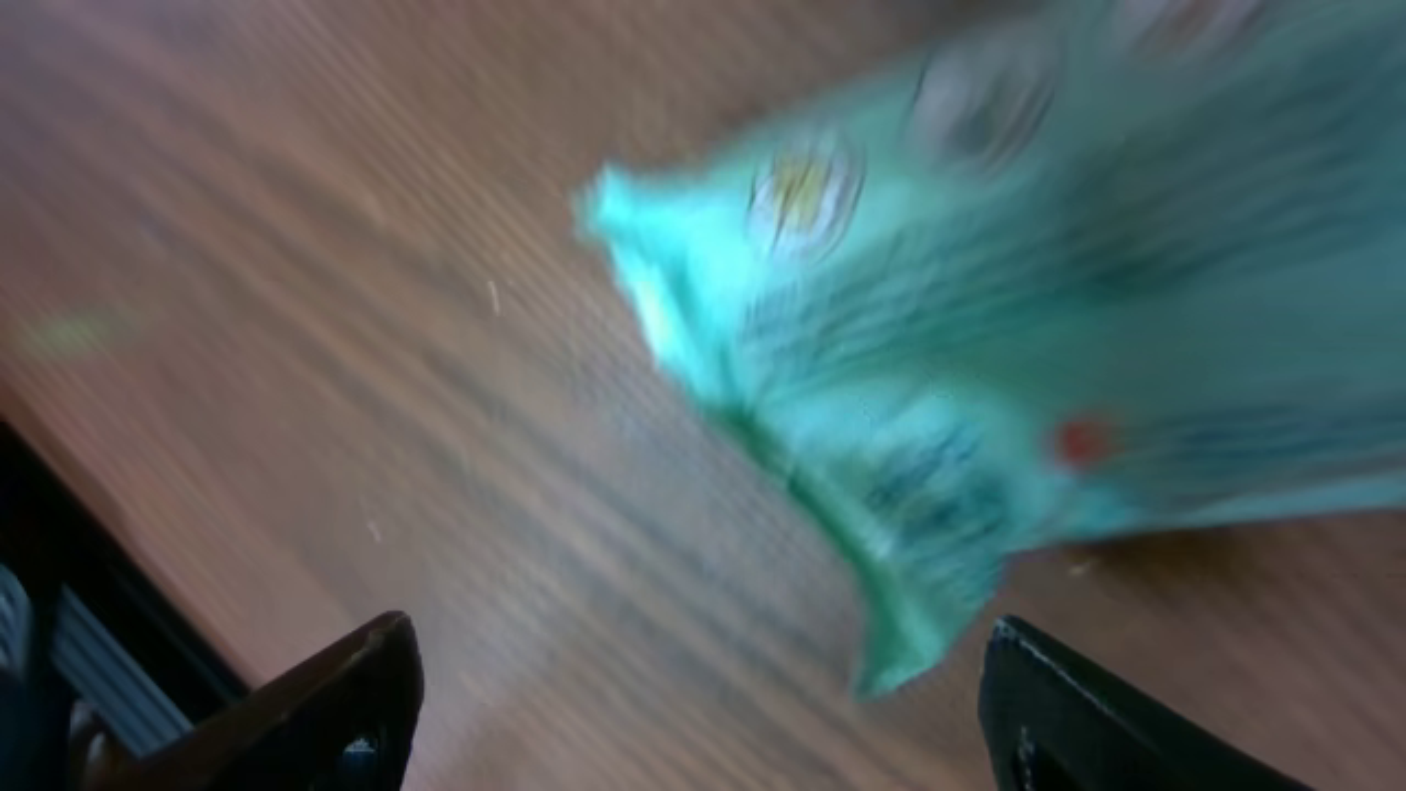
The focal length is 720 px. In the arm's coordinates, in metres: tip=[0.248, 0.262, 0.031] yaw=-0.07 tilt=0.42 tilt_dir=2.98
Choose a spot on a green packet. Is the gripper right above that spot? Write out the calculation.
Green packet: at (1018, 288)
Where the gripper would land: (784, 512)
Gap right in the image ~ 0.032 m
Gap up in the image ~ 0.044 m
Image right, in the arm's axes = (cos(yaw), sin(yaw)) = (cos(-0.07), sin(-0.07)) = (0.998, -0.070)
Image up, in the arm's axes = (-sin(yaw), cos(yaw)) = (0.070, 0.998)
Move = gap right * image right + gap up * image up = 0.032 * (0.998, -0.070) + 0.044 * (0.070, 0.998) = (0.035, 0.042) m
New position = tip + move = (0.248, 0.262) + (0.035, 0.042) = (0.283, 0.304) m
Length of the move = sqrt(0.035**2 + 0.042**2) = 0.055 m
Lined up (within 0.02 m)? 0.055 >= 0.02, so no
